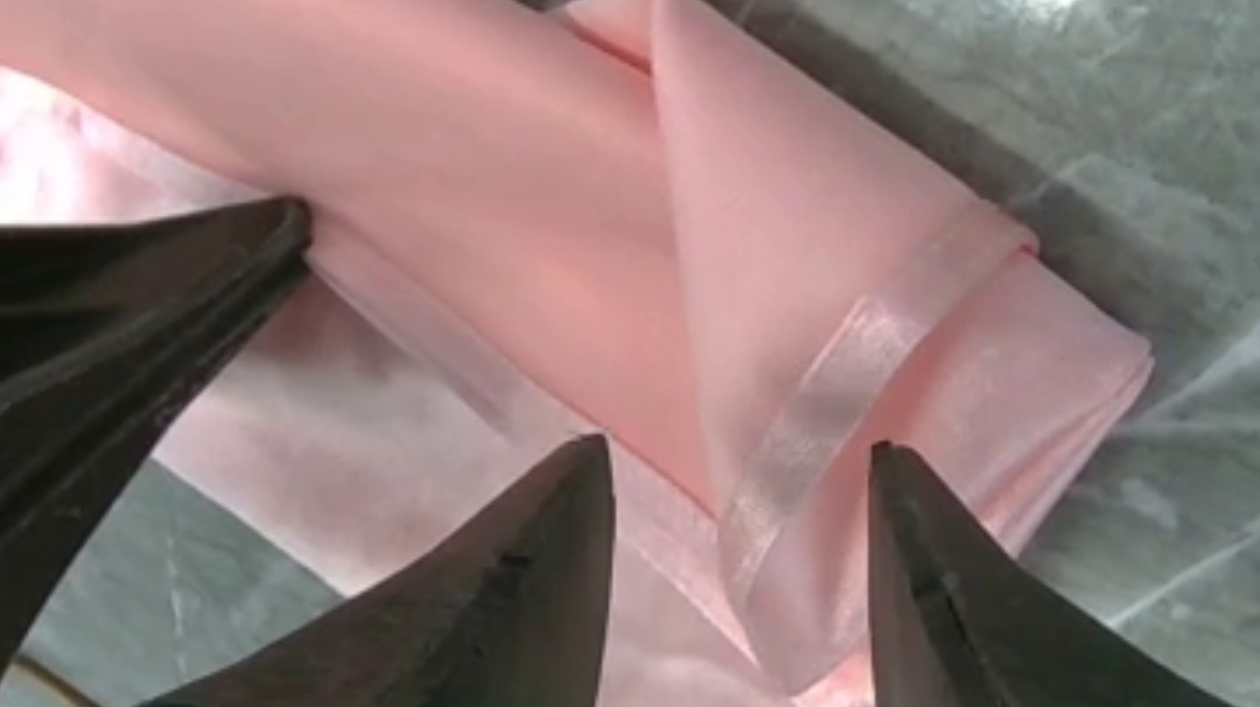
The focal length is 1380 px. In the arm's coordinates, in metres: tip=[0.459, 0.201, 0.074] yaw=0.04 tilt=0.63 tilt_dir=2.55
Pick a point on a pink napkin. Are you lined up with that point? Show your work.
Pink napkin: pixel (603, 218)
Where the gripper would land, going straight down: (820, 394)
Gap right in the picture ≈ -0.051 m
Gap up in the picture ≈ 0.001 m
Picture right, in the arm's axes = (cos(yaw), sin(yaw)) = (cos(0.04), sin(0.04)) = (0.999, 0.040)
Picture up, in the arm's axes = (-sin(yaw), cos(yaw)) = (-0.040, 0.999)
Move = gap right · picture right + gap up · picture up = -0.051 · (0.999, 0.040) + 0.001 · (-0.040, 0.999) = (-0.051, -0.001) m
Target = tip + move = (0.459, 0.201) + (-0.051, -0.001) = (0.408, 0.200) m
Distance to move = √((-0.051)² + (-0.001)²) = 0.051 m
Lined up (within 0.02 m)? 0.051 ≥ 0.02, so no
